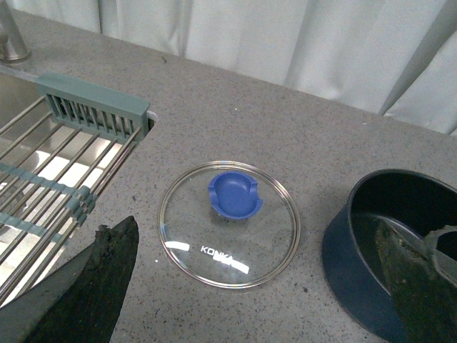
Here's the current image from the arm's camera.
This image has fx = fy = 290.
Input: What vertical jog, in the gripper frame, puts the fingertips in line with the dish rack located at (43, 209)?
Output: The up/down move of the end effector in its own frame that lines it up with the dish rack located at (43, 209) is 18 cm down.
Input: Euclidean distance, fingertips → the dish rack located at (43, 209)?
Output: The fingertips are 41 cm from the dish rack located at (43, 209).
